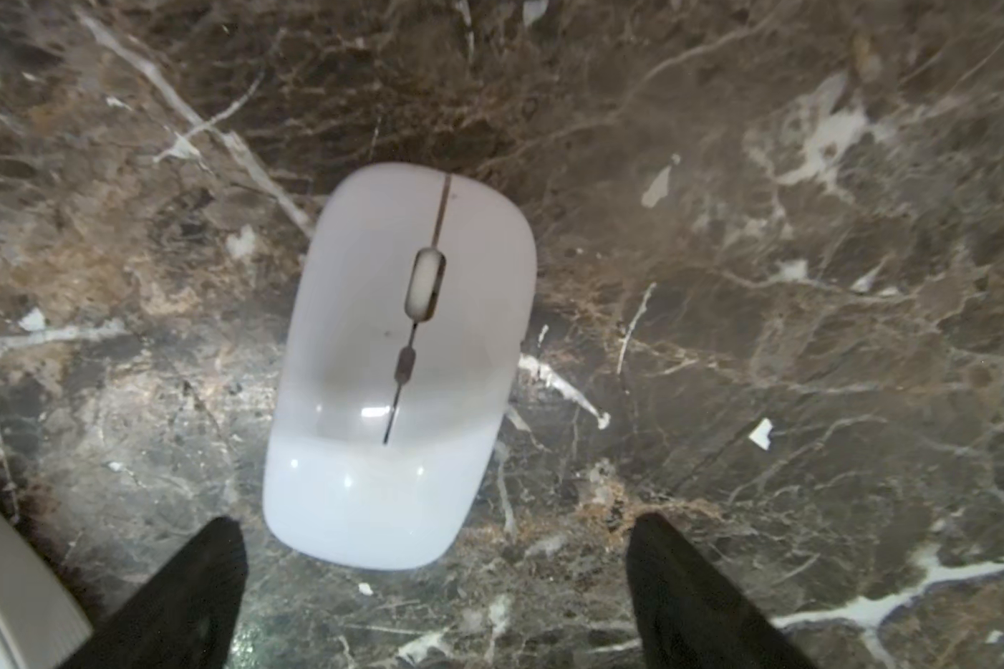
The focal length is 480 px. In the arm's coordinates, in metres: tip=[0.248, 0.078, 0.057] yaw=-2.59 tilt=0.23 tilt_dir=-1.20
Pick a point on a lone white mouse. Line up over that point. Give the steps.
Lone white mouse: at (399, 361)
Going straight down, the gripper lands at: (434, 460)
Gap right in the picture ~ -0.008 m
Gap up in the picture ~ 0.025 m
Picture right, in the arm's axes = (cos(yaw), sin(yaw)) = (cos(-2.59), sin(-2.59)) = (-0.852, -0.524)
Picture up, in the arm's axes = (-sin(yaw), cos(yaw)) = (0.524, -0.852)
Move = gap right * picture right + gap up * picture up = -0.008 * (-0.852, -0.524) + 0.025 * (0.524, -0.852) = (0.020, -0.017) m
New position = tip + move = (0.248, 0.078) + (0.020, -0.017) = (0.268, 0.061) m
Distance to move = sqrt(0.020**2 + (-0.017)**2) = 0.026 m
Lined up before moving (within 0.02 m)? 0.026 >= 0.02, so no
